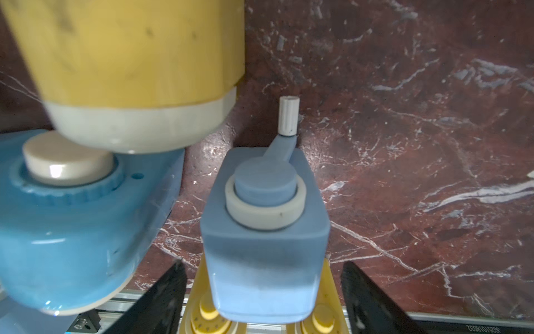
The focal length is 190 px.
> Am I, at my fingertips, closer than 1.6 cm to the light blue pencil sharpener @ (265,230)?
no
